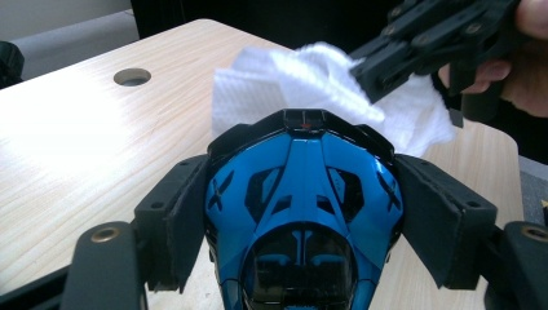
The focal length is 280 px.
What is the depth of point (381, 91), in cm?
14.9
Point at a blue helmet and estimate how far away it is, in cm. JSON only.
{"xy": [305, 208], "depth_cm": 7.9}
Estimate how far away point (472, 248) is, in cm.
6.7
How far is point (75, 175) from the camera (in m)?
0.270
